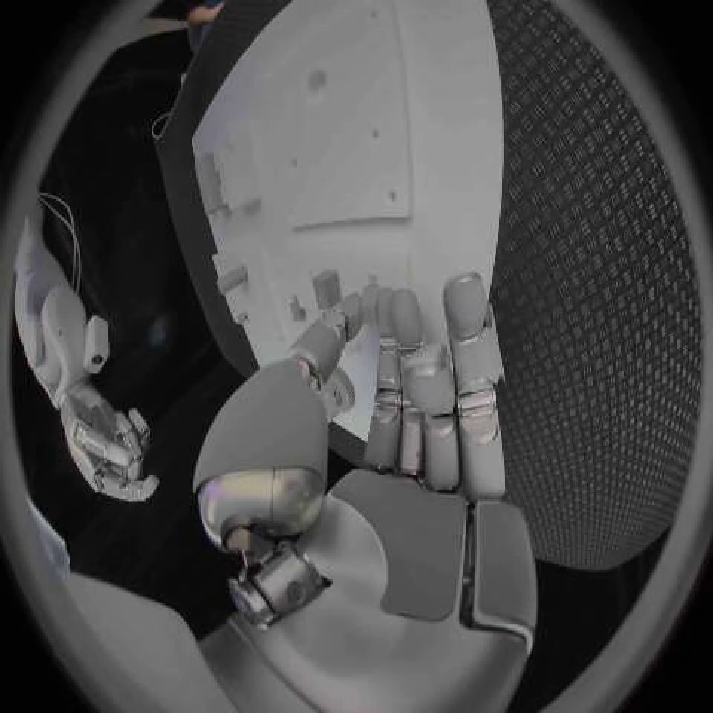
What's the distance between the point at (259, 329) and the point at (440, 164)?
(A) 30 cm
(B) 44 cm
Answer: (A)
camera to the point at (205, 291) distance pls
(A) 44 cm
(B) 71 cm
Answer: (A)
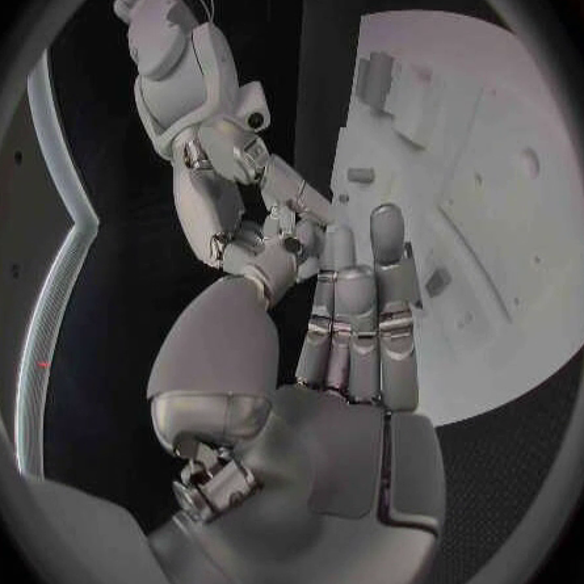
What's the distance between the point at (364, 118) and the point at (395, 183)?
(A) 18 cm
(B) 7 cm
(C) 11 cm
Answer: (C)
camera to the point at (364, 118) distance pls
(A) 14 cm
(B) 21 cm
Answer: (B)
